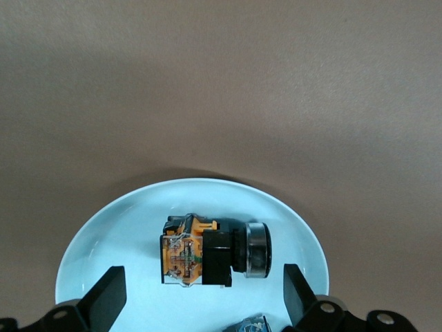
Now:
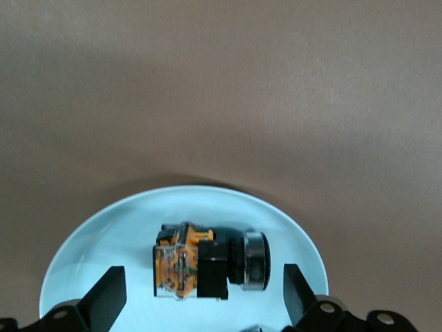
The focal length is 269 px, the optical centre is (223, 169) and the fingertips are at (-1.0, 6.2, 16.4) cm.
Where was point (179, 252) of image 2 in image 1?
[185, 241]
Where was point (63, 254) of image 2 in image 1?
[74, 247]
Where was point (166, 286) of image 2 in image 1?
[172, 273]
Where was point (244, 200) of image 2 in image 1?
[247, 191]
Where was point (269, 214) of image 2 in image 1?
[271, 205]
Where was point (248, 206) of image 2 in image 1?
[251, 197]
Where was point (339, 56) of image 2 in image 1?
[336, 51]
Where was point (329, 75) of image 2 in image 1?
[326, 70]
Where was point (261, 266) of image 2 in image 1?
[263, 254]
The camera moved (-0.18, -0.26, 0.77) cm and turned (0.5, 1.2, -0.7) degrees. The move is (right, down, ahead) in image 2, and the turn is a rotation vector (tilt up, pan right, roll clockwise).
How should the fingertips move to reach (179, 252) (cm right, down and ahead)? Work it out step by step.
Match in image 1: (185, 241)
Lens distortion: small
Corrected for the turn = (185, 241) rotated by (-0.5, -1.2, 0.7) degrees = (178, 243)
Parallax in y = 243 - 252 = -9 px, too small to triangulate
Depth ≈ 14.9 cm
Right of the camera = (x - centre x) · depth / focal length = (179 - 223) · 14.9 / 269 = -2.4 cm
Down from the camera = (y - centre y) · depth / focal length = (252 - 169) · 14.9 / 269 = 4.6 cm
From the fingertips = (right, down, depth) - fingertips = (-2.4, 4.6, 14.9) - (-1.0, 6.2, 16.4) = (-1.4, -1.6, -1.5) cm
Is that point where the fingertips would close? maybe
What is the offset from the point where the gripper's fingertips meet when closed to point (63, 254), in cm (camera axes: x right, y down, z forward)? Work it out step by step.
Match in image 1: (74, 247)
Lens distortion: small
Corrected for the turn = (74, 247) rotated by (-0.5, -1.2, 0.7) degrees = (65, 249)
Parallax in y = 249 - 254 = -5 px, too small to triangulate
Depth ≈ 15.3 cm
Right of the camera = (x - centre x) · depth / focal length = (63 - 223) · 15.3 / 269 = -9.1 cm
Down from the camera = (y - centre y) · depth / focal length = (254 - 169) · 15.3 / 269 = 4.8 cm
From the fingertips = (right, down, depth) - fingertips = (-9.1, 4.8, 15.3) - (-1.0, 6.2, 16.4) = (-8.1, -1.4, -1.1) cm
Is that point where the fingertips would close? no
